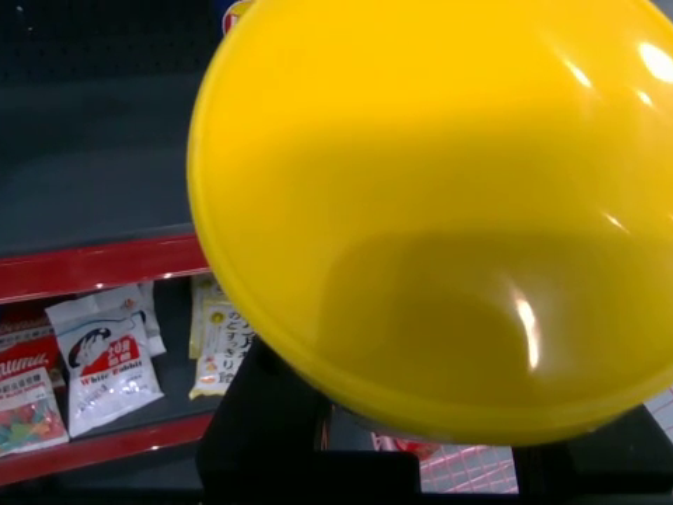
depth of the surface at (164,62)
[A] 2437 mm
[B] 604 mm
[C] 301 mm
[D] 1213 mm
[B]
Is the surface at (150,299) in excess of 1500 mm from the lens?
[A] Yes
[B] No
[B]
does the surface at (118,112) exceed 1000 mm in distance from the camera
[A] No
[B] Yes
[A]
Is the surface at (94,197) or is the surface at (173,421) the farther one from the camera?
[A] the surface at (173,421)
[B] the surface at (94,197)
[A]
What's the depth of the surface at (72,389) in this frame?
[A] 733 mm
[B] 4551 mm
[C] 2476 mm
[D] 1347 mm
[A]
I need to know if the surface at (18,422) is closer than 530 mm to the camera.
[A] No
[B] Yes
[A]
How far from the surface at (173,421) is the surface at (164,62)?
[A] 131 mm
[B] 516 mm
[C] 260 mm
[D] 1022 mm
[B]
